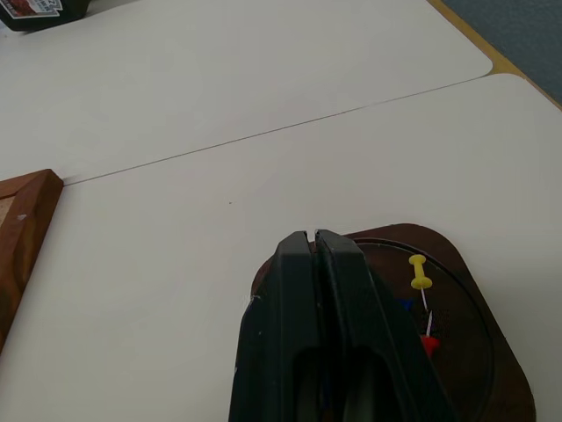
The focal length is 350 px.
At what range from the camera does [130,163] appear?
25.2 cm

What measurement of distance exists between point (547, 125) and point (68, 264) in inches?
11.61

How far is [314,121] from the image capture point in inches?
9.55

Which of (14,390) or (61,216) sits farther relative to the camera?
(61,216)

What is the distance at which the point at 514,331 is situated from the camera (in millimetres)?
139

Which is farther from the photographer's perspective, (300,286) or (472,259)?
(472,259)

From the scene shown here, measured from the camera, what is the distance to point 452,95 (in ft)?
0.765

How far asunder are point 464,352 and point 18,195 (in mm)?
276

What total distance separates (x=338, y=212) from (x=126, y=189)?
0.475ft

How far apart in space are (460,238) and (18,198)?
27.4 centimetres

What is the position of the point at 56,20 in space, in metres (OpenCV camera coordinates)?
(-0.297, -0.257, 0.460)

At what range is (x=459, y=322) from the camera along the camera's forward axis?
0.437ft

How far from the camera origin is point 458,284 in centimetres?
14.2

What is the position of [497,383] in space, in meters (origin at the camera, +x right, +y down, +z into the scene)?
(0.076, 0.060, 0.119)

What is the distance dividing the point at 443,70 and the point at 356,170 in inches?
4.57

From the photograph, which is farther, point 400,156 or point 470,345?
point 400,156

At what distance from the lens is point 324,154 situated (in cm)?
22.2

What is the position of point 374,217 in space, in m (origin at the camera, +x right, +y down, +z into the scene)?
(0.052, 0.003, 0.184)

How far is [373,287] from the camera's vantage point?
0.067 meters

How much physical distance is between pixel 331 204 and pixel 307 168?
33mm

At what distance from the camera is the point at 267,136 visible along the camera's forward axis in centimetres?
24.2

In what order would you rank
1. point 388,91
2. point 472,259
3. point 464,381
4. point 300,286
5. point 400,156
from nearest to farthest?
point 300,286, point 464,381, point 472,259, point 400,156, point 388,91

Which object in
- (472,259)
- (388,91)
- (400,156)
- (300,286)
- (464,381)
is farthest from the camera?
(388,91)
